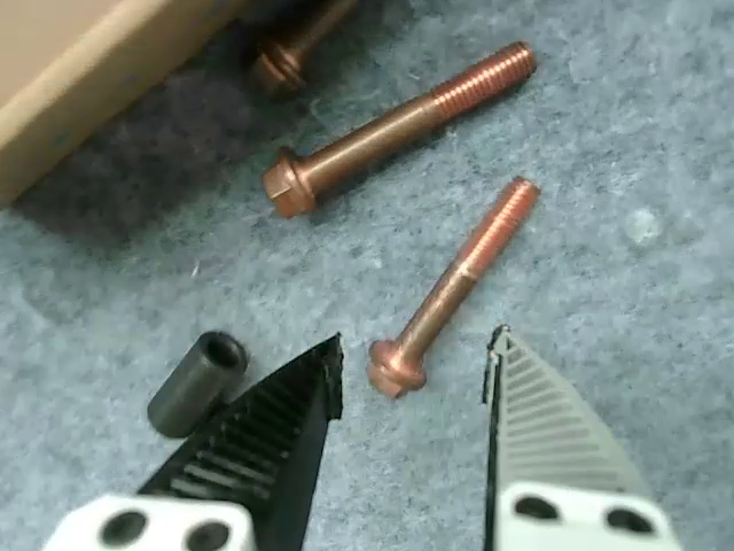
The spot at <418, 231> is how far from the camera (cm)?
Roughly 15.4 cm.
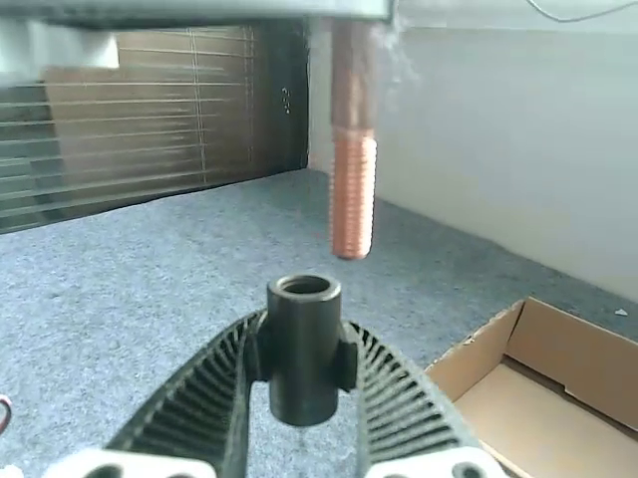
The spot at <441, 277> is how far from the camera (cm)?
Roughly 48.3 cm.
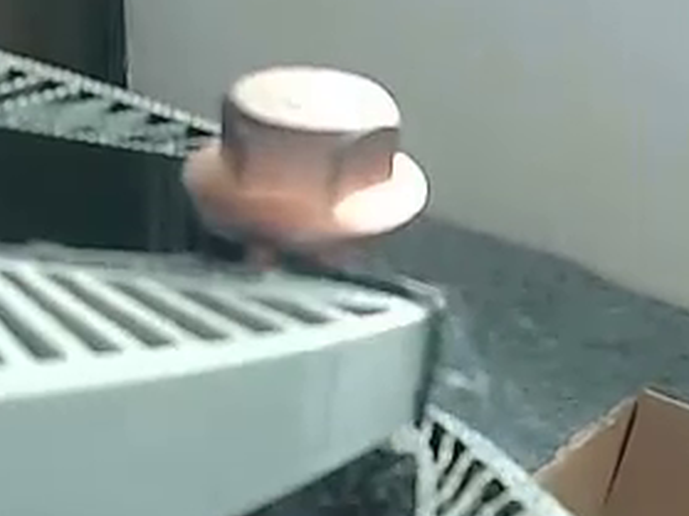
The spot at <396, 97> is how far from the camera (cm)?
Roughly 63.6 cm.
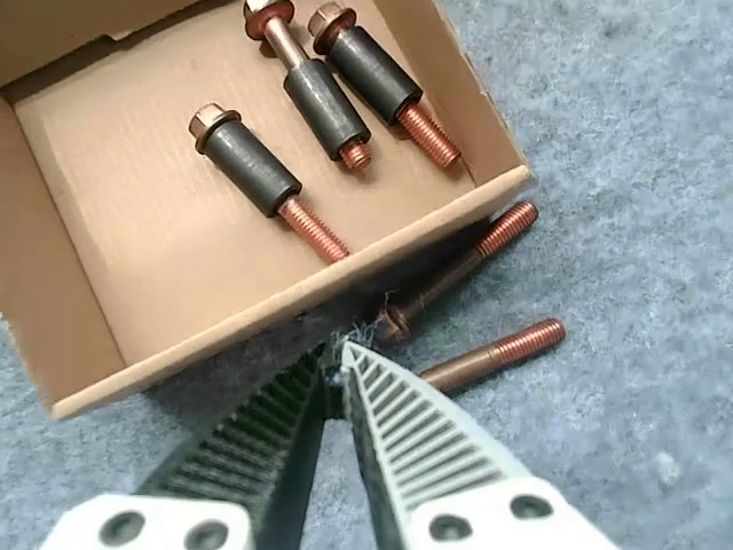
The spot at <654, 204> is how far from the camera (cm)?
Roughly 19.7 cm.
